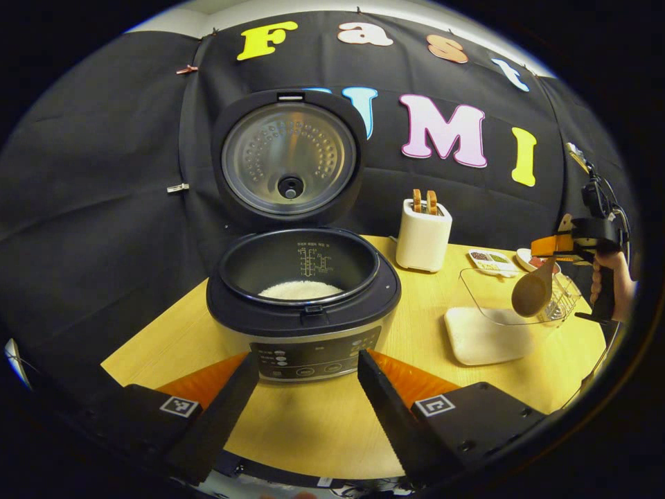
Can you tell how far the point at <472, 371> is from the camera? Answer in a sentence. Answer: Measured from the camera, the point at <472, 371> is 25.0 cm away.
Need depth of the point at <370, 167> from the camera. Answer in a sentence. Answer: The depth at the point at <370, 167> is 74.9 cm.
What's the z-distance of the point at <416, 313> from the camera? Answer in a sentence. Answer: In camera coordinates, the point at <416, 313> has a depth of 40.3 cm.
Distance of the point at <470, 253> from camera < 30 cm? Answer: no
what is distance of the point at <301, 420> to the camera
Answer in a sentence. Answer: The depth at the point at <301, 420> is 19.0 cm.
What is the distance between the point at <370, 167> and the point at <454, 136>, measured point to point? Answer in a sentence. Answer: The point at <370, 167> and the point at <454, 136> sit about 37.1 cm from each other.
Range to the point at <454, 136>? Answer in a sentence. Answer: The distance from the camera to the point at <454, 136> is 63.1 cm.
